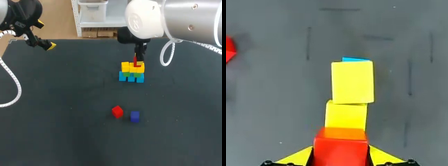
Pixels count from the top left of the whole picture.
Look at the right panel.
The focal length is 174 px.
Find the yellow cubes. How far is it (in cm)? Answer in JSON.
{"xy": [352, 82], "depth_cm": 12.3}
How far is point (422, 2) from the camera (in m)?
0.209
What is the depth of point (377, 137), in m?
0.214
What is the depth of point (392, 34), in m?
0.210
